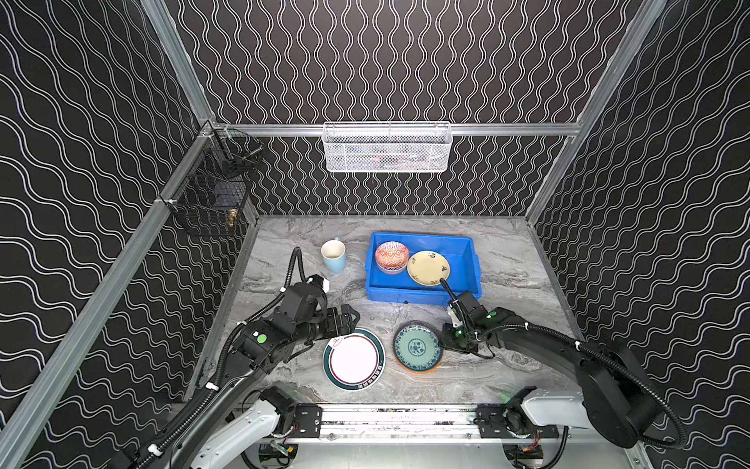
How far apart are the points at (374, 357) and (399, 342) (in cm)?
8.7
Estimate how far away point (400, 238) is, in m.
1.041
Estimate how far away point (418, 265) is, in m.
1.063
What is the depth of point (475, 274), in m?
0.940
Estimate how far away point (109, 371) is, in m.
0.596
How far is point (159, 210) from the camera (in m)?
0.695
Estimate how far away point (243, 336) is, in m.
0.500
